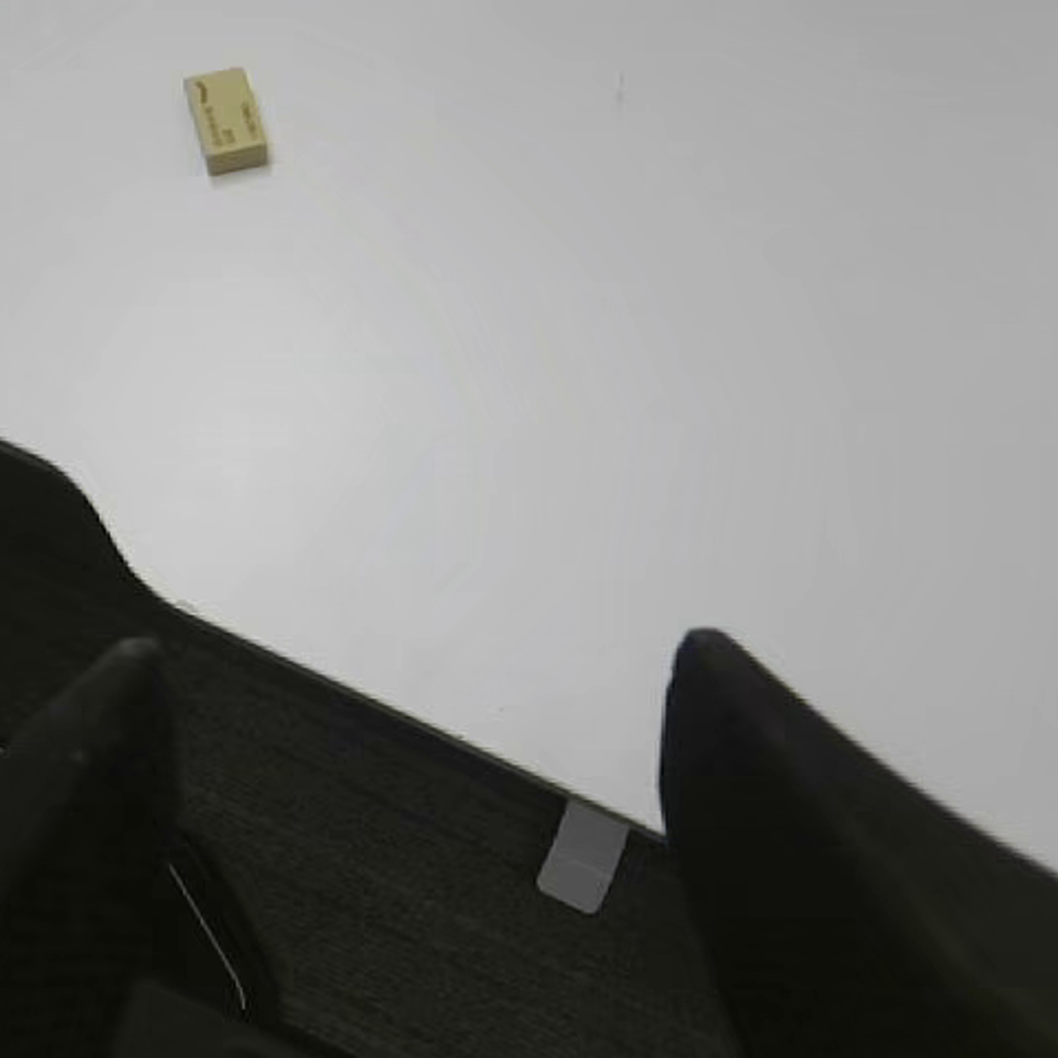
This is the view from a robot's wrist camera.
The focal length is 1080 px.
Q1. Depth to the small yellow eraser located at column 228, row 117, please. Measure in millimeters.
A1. Roughly 358 mm

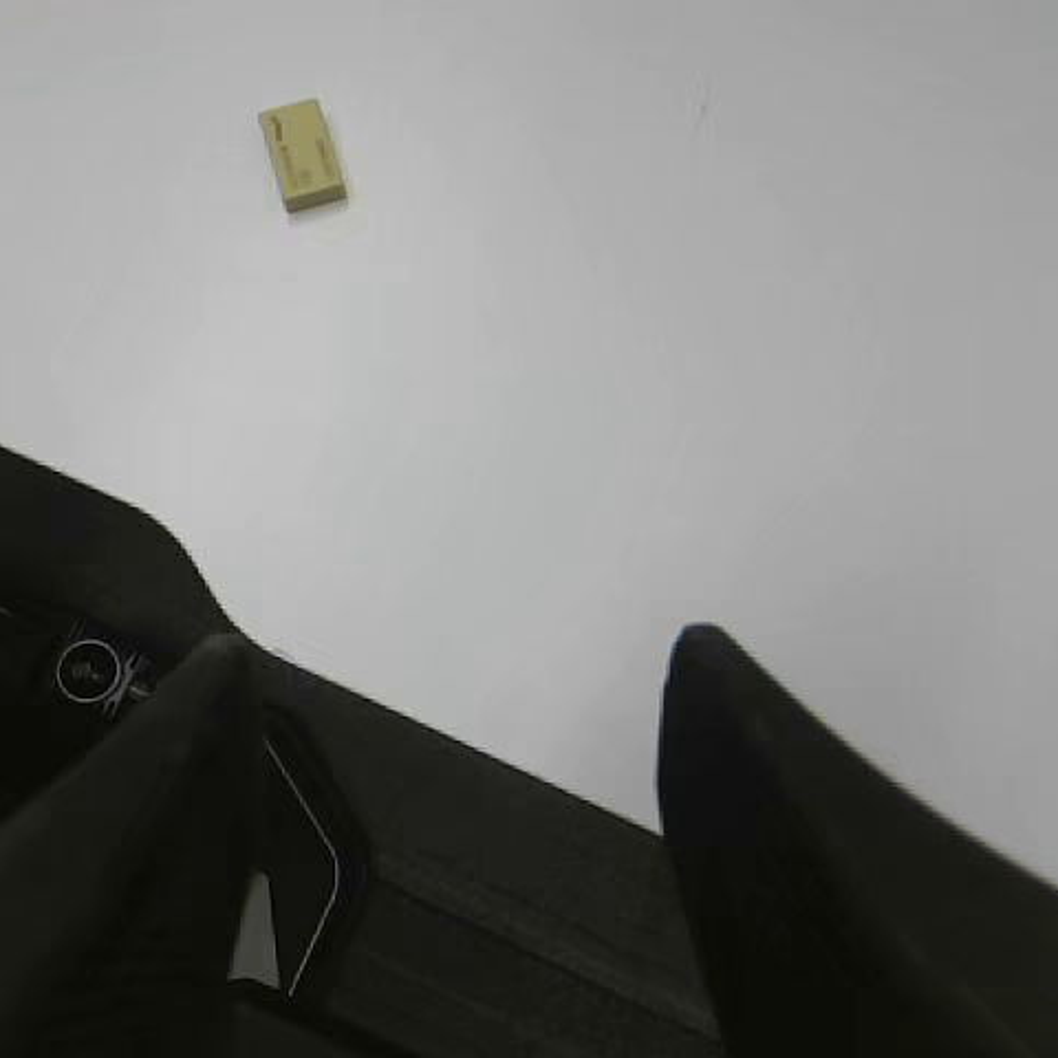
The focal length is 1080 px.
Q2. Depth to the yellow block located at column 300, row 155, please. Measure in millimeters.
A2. Roughly 361 mm

